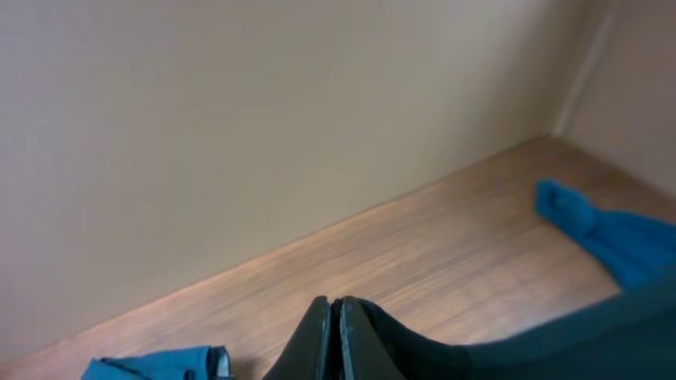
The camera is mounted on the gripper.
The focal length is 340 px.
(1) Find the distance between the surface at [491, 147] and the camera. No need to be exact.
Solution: 93 cm
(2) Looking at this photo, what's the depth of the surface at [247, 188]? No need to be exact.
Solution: 66 cm
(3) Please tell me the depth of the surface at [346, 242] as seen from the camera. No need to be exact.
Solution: 79 cm
